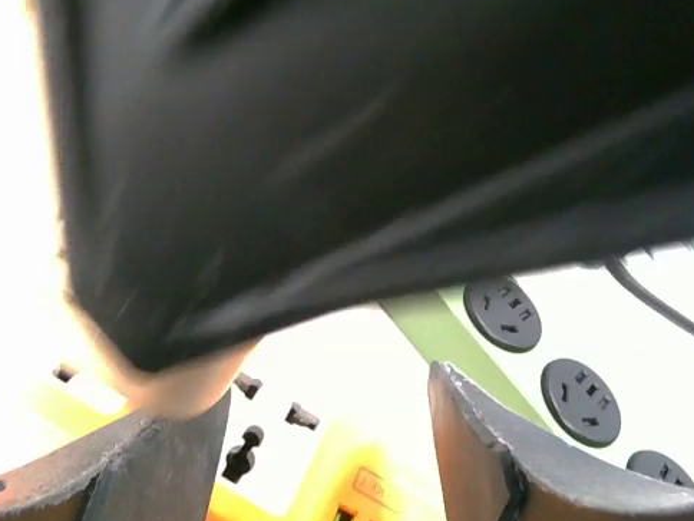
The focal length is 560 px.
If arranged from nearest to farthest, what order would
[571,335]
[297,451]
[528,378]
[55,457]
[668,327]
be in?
1. [55,457]
2. [297,451]
3. [528,378]
4. [571,335]
5. [668,327]

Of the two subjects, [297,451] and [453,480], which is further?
[297,451]

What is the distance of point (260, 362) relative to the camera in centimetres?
16.4

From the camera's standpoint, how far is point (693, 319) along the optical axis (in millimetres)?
321

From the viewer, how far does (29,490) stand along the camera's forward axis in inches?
2.79

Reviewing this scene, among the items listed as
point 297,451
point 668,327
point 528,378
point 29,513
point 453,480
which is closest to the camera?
point 29,513

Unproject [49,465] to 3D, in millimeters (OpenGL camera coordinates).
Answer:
(-44, -30, -82)

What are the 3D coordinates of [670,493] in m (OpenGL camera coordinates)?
(0.038, -0.027, -0.063)

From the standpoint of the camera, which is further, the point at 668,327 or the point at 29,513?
the point at 668,327

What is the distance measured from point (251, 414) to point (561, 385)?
0.387 ft

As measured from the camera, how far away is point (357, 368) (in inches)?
8.04

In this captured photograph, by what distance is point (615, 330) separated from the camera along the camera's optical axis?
0.932 feet

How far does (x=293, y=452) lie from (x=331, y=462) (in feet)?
0.037

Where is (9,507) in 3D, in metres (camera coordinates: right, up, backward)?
(-0.038, -0.028, -0.062)

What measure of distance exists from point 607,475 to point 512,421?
1.01 inches

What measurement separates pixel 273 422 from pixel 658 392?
214 millimetres

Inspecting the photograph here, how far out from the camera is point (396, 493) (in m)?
0.151

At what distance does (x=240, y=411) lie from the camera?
5.80 inches

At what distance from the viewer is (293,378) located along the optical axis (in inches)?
6.54

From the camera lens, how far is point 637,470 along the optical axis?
7.53 inches

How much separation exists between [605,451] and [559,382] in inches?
1.11

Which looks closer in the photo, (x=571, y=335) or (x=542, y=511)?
(x=542, y=511)

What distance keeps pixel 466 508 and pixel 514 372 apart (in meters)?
0.110
